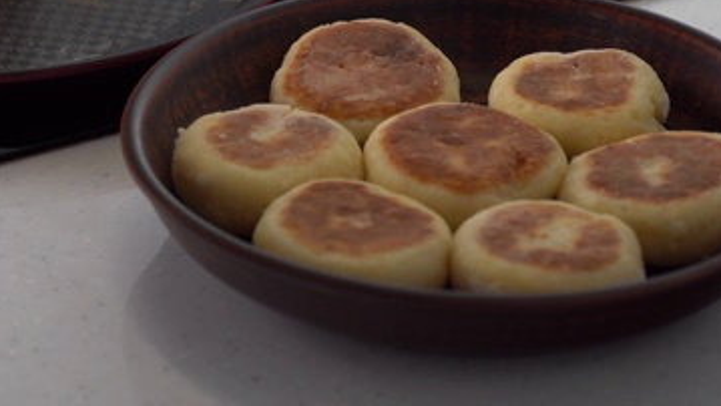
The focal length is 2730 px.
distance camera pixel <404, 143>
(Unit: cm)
89.4 centimeters

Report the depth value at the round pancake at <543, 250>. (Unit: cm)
83.7 centimeters

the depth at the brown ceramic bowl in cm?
98.6 centimeters

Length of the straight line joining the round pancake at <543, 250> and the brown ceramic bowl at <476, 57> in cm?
16.1 centimeters

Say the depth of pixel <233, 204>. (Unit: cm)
88.0 centimeters

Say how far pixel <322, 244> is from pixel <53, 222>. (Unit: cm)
13.9 centimeters

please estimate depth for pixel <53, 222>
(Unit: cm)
95.0 centimeters

